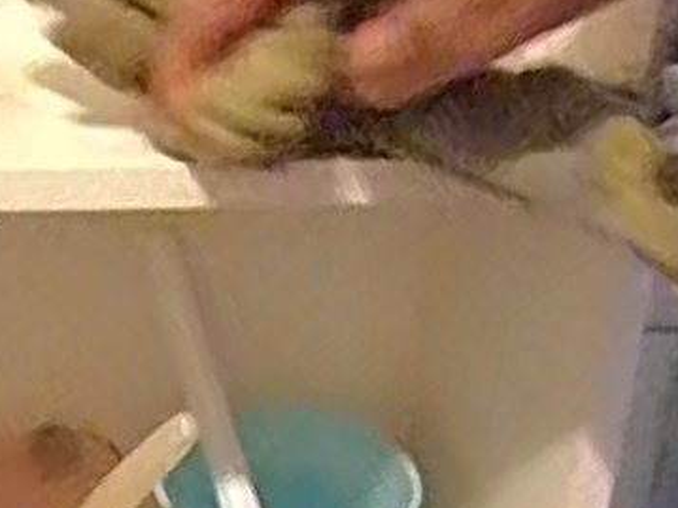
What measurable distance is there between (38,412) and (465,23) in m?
0.261

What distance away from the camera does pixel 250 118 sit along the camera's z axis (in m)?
0.317

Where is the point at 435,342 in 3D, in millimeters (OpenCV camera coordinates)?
(37, 34, 552)

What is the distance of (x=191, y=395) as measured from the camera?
0.482 metres

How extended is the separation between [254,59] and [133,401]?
0.663 ft

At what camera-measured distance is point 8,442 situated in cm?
49.3

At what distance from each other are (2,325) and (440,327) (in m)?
0.166

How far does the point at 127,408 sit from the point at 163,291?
0.139ft

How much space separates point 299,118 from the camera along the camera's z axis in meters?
0.317

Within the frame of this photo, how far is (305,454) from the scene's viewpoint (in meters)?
0.520

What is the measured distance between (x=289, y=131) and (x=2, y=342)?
210 mm

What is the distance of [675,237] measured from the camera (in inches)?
12.36

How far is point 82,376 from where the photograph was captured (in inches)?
19.26

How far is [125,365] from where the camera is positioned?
48.7 centimetres

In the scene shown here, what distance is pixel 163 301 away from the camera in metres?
0.481

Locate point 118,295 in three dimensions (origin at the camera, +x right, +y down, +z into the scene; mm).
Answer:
(-75, 14, 485)

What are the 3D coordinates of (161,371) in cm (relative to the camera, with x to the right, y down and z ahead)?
(-6.0, 4.0, 48.5)
